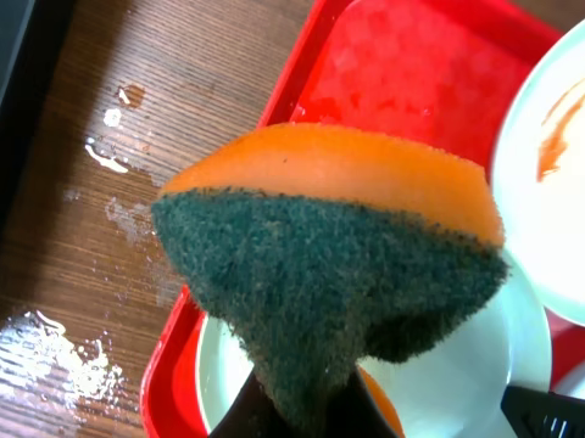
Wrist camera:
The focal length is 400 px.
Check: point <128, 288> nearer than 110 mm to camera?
no
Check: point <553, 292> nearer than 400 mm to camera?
yes
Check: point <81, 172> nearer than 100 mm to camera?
no
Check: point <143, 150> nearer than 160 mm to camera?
no
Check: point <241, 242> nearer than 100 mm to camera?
yes
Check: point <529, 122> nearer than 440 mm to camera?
yes
